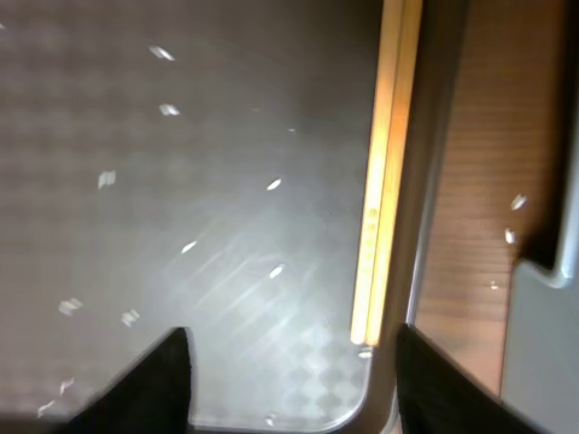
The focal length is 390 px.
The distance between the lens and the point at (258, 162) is 18 cm.
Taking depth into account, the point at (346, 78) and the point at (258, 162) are 5 cm apart.
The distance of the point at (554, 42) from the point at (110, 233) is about 21 cm.
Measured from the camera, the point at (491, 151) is 17 cm away.
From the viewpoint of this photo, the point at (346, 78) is 16 cm away.
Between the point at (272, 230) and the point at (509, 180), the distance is 11 cm.
